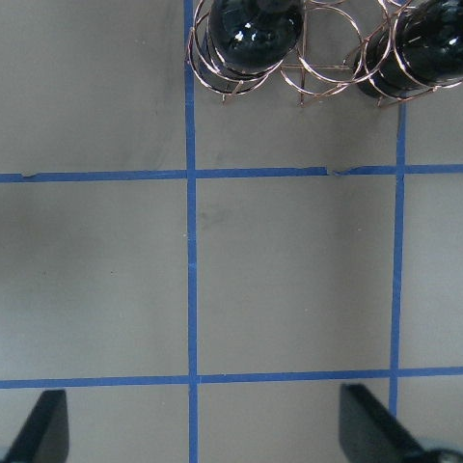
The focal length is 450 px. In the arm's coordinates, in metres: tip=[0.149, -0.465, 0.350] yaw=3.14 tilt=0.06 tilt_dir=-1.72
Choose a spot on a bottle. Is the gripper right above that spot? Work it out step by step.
Bottle: pixel (433, 40)
Going straight down, the gripper lands at: (176, 271)
Offset right in the image ≈ 0.200 m
Offset up in the image ≈ 0.197 m
Image right, in the arm's axes = (cos(yaw), sin(yaw)) = (cos(3.14), sin(3.14)) = (-1.000, 0.002)
Image up, in the arm's axes = (-sin(yaw), cos(yaw)) = (-0.002, -1.000)
Move = offset right * image right + offset up * image up = 0.200 * (-1.000, 0.002) + 0.197 * (-0.002, -1.000) = (-0.200, -0.197) m
New position = tip + move = (0.149, -0.465) + (-0.200, -0.197) = (-0.051, -0.662) m
Distance to move = sqrt((-0.200)^2 + (-0.197)^2) = 0.281 m
Lined up (within 0.02 m)? 0.281 >= 0.02, so no
